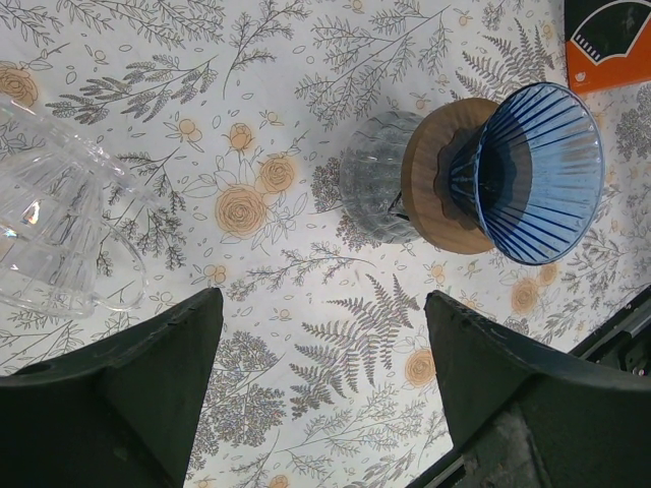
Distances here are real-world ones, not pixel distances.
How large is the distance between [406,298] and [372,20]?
9.66 inches

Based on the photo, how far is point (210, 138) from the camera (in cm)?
29.2

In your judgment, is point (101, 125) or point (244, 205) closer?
point (101, 125)

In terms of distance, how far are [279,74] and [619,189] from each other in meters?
0.43

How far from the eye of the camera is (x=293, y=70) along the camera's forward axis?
30.7 centimetres

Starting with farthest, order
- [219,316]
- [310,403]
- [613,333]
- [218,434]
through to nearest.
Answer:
[613,333]
[310,403]
[218,434]
[219,316]

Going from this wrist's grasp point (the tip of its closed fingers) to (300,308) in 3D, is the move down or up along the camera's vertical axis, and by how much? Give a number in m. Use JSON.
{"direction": "down", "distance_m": 0.033}

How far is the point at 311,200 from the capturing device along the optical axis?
1.079ft

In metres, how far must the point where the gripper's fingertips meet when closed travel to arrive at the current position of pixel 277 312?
0.19

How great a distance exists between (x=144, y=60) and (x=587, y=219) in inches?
11.78

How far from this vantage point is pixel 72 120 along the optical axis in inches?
10.14

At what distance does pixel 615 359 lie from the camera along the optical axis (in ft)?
1.71

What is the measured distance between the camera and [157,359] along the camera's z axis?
93mm

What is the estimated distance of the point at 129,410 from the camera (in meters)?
0.08

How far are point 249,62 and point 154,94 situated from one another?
0.07 m

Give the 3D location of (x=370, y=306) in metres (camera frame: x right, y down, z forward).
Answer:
(0.040, 0.054, 0.366)

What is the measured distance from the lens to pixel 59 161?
258 mm

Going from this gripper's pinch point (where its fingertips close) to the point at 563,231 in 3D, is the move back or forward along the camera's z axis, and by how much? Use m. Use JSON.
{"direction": "forward", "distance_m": 0.081}

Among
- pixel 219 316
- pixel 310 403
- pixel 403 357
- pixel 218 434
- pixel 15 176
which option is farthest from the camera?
pixel 403 357

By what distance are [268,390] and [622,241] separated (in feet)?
1.53

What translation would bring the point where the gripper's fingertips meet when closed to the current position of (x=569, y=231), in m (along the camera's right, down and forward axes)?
(0.143, -0.029, 0.079)

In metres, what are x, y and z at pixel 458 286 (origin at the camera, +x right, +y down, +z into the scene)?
(0.133, 0.039, 0.402)

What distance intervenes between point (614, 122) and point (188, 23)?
46.9cm

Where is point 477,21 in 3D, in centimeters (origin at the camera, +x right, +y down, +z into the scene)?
(14.0, -21.0, 36.5)

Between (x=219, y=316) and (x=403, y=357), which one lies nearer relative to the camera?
(x=219, y=316)

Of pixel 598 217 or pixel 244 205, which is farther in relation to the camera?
pixel 598 217

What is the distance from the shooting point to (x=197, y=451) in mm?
323
